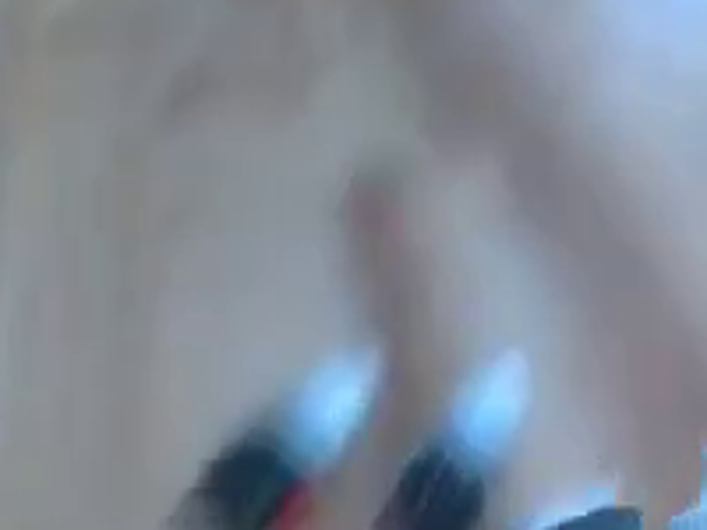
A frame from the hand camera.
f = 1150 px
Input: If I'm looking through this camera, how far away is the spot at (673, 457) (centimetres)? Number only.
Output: 23.8
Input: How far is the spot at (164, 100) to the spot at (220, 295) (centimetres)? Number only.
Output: 10.2
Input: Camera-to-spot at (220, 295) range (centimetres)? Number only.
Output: 29.8
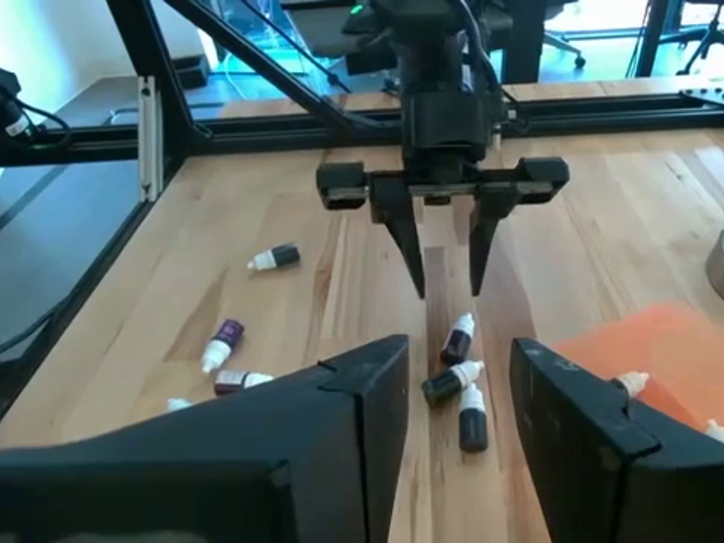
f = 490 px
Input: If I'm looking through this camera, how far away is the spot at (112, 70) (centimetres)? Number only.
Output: 356.8
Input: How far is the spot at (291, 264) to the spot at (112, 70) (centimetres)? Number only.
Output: 376.2
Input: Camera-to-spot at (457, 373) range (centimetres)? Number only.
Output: 33.8
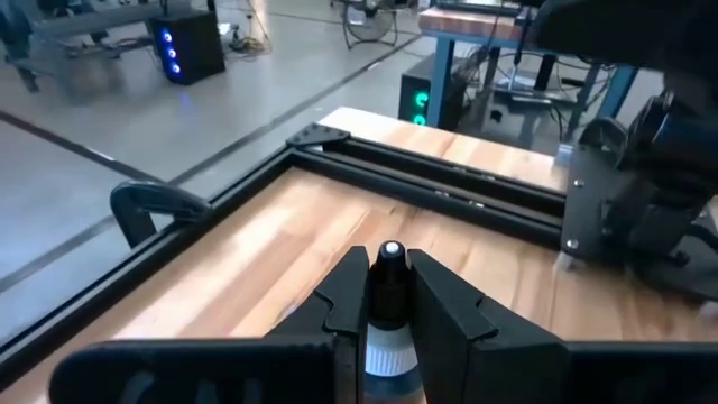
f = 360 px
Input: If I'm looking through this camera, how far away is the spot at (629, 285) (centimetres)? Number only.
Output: 30.7
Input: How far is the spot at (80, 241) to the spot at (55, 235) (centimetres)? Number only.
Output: 14.2
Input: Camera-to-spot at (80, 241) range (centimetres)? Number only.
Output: 158.7
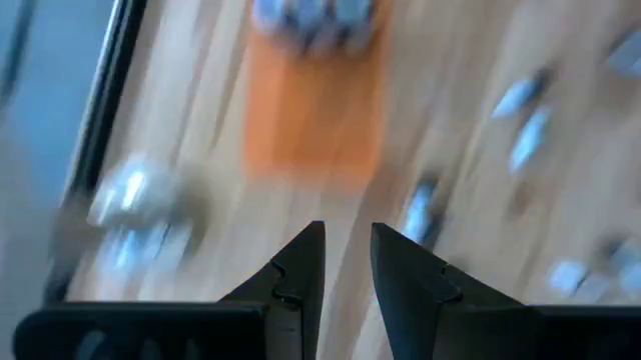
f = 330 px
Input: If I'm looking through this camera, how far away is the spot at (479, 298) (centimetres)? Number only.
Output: 6.0
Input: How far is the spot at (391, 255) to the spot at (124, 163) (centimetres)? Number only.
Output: 40.8
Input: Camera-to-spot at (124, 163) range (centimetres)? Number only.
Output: 39.4
